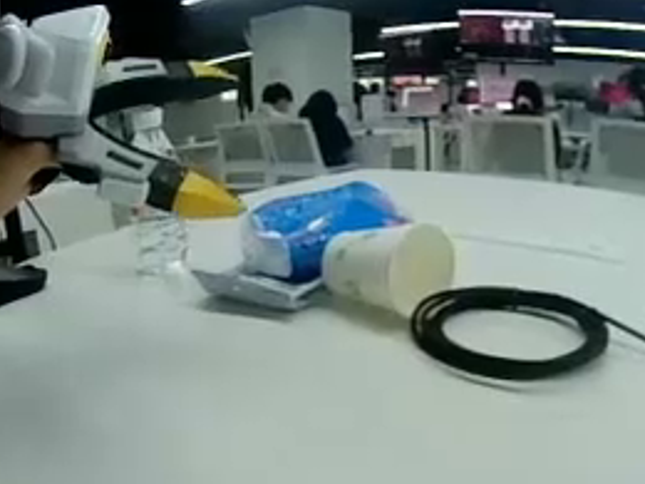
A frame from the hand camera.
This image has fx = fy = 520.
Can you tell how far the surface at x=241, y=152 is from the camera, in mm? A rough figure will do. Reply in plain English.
That's 3574mm.
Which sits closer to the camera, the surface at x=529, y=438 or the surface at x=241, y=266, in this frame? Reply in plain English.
The surface at x=529, y=438, I think.
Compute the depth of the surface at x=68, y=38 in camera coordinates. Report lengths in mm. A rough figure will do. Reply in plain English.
About 270mm.
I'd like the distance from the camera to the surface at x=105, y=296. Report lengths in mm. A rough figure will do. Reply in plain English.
It's about 500mm away.
